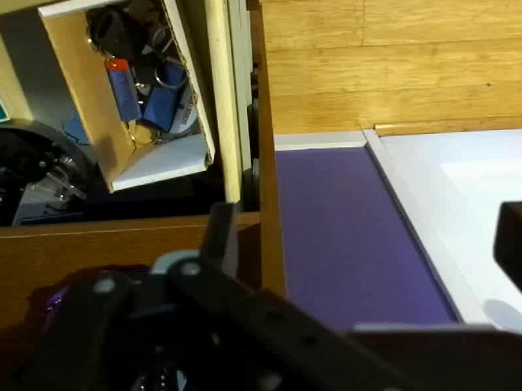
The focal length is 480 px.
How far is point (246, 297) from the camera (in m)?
0.098
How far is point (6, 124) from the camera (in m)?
0.445
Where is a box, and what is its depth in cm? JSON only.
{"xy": [135, 165], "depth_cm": 40.7}
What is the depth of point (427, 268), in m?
0.956
